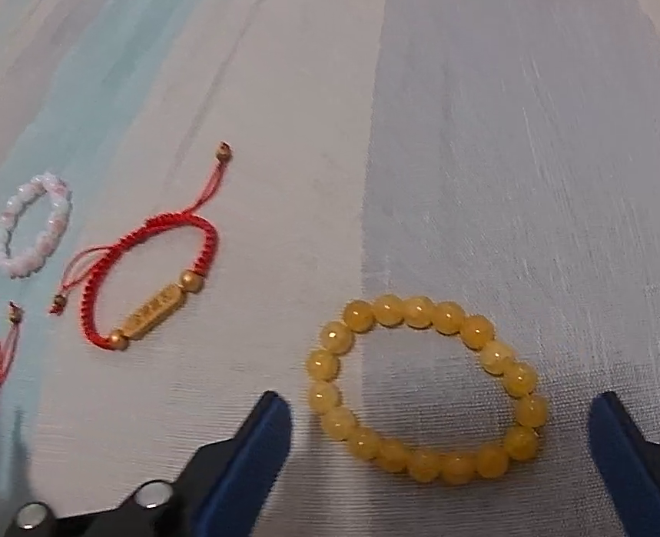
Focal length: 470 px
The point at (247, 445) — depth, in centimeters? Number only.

9.5

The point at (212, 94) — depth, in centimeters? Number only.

23.7

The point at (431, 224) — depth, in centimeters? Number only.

16.2

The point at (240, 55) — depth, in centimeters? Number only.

25.0

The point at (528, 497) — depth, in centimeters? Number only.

11.5

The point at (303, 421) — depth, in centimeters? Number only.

14.4

